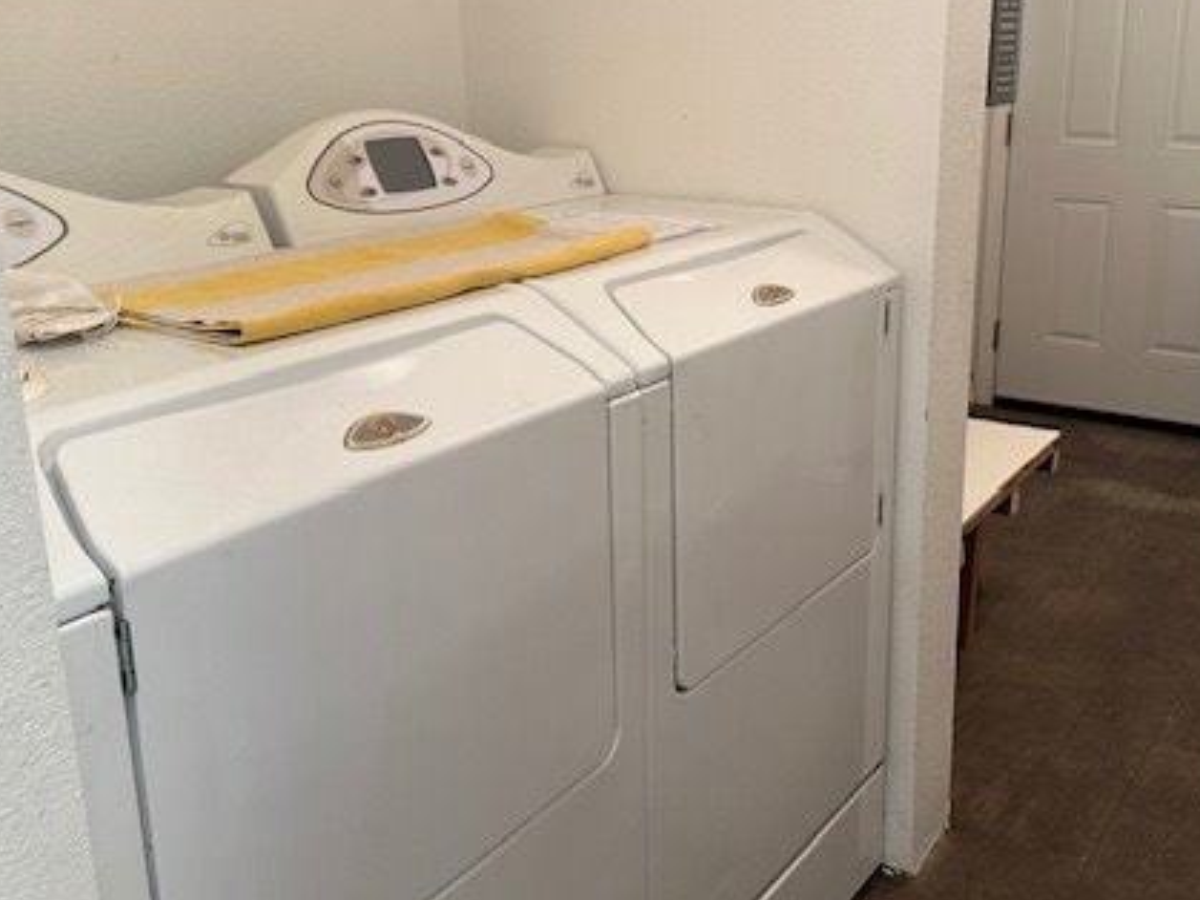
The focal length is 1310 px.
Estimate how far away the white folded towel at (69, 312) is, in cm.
135.3
